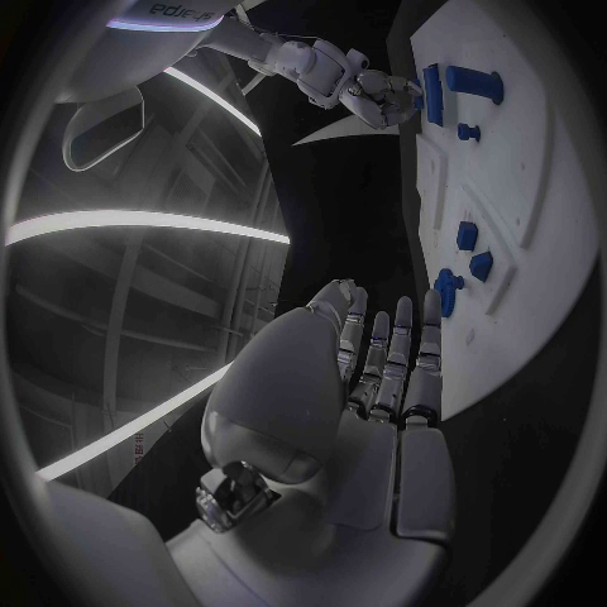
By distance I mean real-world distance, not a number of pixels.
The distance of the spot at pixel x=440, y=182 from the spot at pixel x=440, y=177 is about 0.2 in.
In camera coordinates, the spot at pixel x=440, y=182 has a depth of 6.3 in.
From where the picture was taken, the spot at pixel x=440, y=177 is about 6.2 in away.
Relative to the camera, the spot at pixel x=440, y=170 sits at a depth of 5.9 in.
